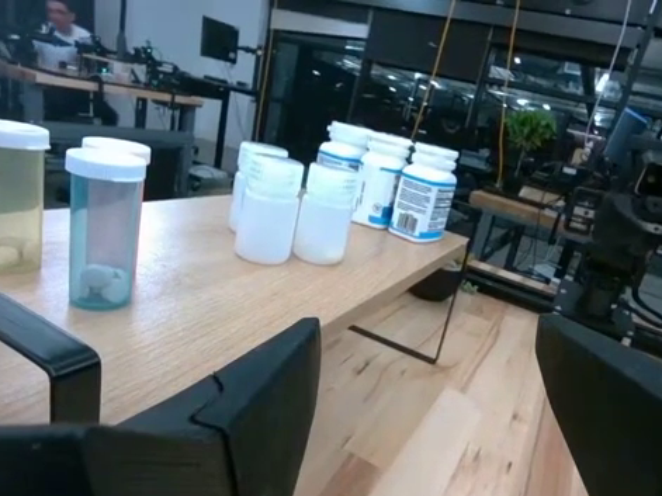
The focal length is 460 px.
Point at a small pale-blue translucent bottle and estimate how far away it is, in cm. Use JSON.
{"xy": [106, 170], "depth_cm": 16.3}
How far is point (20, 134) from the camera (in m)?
0.178
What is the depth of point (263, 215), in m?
0.263
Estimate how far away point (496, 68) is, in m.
4.063
